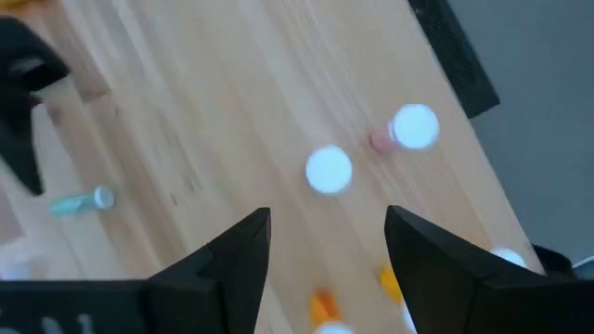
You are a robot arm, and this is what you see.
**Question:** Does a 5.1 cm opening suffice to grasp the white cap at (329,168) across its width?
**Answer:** Yes

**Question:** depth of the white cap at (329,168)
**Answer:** Around 169 mm

